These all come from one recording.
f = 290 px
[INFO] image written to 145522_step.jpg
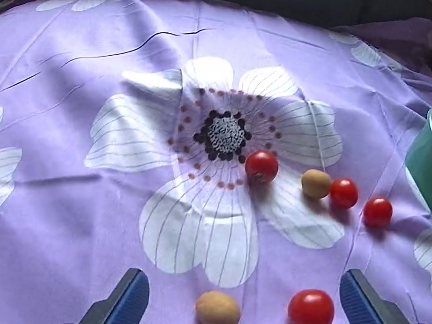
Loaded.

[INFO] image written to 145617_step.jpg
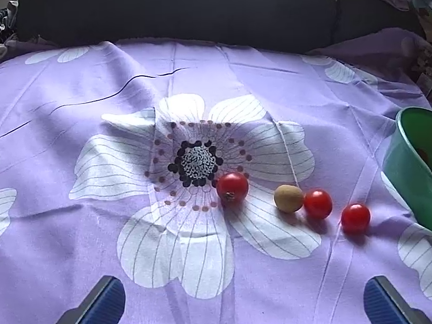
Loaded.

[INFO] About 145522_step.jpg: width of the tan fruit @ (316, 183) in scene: 2.6 cm
